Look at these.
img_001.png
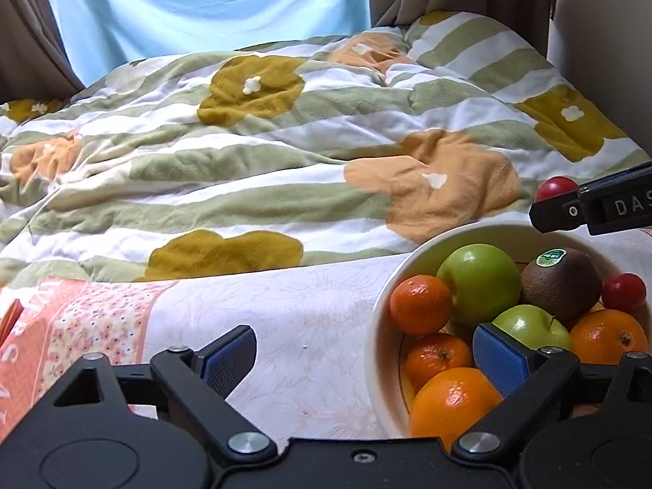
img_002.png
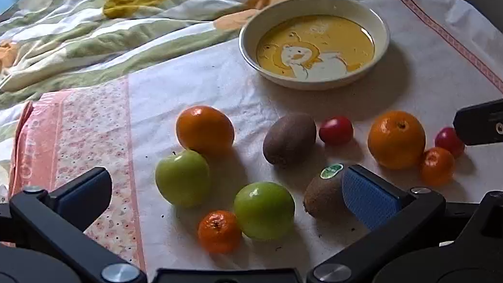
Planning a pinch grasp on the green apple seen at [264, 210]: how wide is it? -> Best guess: 5.1 cm.
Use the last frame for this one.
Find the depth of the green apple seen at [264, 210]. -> Looks like 27.9 cm.
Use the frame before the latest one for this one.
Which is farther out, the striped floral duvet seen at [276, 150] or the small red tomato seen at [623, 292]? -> The striped floral duvet, by depth.
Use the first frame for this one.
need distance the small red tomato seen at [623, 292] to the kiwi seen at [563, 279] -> The distance is about 4.4 cm.
